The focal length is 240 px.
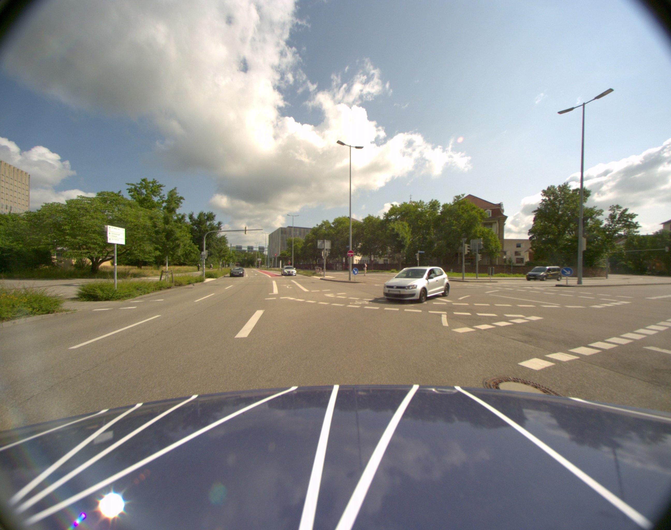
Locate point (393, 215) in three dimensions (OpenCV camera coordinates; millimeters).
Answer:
(15605, -14399, 64776)

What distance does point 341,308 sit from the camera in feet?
30.0

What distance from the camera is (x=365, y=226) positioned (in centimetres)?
7366

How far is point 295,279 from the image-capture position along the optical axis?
85.5ft

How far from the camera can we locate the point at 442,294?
34.7ft

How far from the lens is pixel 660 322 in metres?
6.63

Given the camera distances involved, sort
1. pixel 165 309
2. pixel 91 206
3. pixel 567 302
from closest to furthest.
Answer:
pixel 165 309, pixel 567 302, pixel 91 206

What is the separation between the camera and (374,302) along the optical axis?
34.4ft

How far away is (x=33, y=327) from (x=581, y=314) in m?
16.3

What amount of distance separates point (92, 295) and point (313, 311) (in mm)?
9877

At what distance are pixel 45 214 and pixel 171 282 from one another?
1075 centimetres

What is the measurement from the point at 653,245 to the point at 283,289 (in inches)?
4972

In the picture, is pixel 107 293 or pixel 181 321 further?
pixel 107 293

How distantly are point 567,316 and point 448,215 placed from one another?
5515 cm

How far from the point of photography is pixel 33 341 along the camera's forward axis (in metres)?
5.35

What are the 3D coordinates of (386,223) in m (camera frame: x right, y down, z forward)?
(13.50, -11.97, 63.89)

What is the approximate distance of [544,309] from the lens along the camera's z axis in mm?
8402

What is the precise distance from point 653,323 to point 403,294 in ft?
22.0

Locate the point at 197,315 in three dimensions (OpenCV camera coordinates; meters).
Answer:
(-4.81, 1.64, 8.11)

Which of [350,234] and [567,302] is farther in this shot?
[350,234]

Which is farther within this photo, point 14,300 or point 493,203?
point 493,203

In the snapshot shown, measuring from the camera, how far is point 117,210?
72.2 feet

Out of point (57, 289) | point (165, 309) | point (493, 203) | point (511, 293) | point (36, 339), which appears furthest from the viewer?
point (493, 203)
